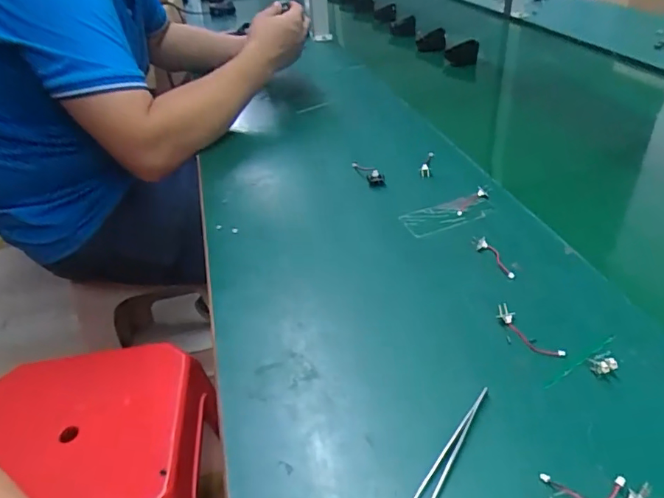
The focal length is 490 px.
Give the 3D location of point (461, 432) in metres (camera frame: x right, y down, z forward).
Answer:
(0.086, 0.121, 0.322)

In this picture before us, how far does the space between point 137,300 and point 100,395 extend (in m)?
0.889

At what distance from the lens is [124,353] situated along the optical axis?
778mm

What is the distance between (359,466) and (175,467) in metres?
0.511

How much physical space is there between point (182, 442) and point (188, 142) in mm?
447

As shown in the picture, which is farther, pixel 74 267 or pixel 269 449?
pixel 74 267

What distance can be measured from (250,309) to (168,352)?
380 millimetres

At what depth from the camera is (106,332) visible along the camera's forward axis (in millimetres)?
1366

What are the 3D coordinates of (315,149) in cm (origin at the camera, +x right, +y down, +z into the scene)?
(-2.4, -14.8, 72.9)

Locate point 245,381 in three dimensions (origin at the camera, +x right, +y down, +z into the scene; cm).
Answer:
(-6.5, 10.1, 37.8)

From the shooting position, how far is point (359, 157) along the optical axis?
2.211ft

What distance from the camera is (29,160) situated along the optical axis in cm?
86.0

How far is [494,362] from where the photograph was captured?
37.0 centimetres

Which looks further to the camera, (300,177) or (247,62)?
(247,62)

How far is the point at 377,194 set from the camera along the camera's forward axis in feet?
2.040

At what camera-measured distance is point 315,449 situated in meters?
0.330

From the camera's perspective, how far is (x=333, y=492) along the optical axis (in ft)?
0.992

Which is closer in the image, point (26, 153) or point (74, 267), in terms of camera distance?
point (26, 153)

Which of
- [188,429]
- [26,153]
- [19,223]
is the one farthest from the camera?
[19,223]

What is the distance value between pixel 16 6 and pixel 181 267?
1.521 feet

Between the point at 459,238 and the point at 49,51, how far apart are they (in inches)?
25.08

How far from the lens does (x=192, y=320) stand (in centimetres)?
156.0

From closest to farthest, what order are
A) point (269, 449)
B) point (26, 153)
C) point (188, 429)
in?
point (269, 449) → point (188, 429) → point (26, 153)
